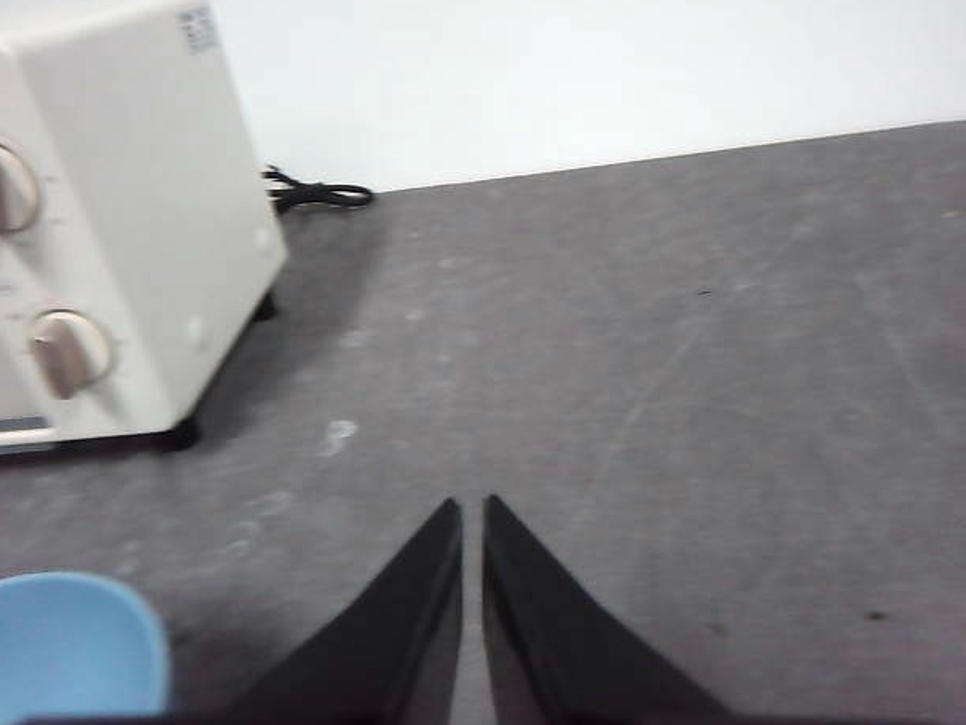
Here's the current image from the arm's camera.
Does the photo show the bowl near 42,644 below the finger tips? yes
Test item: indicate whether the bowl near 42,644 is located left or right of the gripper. left
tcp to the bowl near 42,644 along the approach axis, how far about 8.0 centimetres
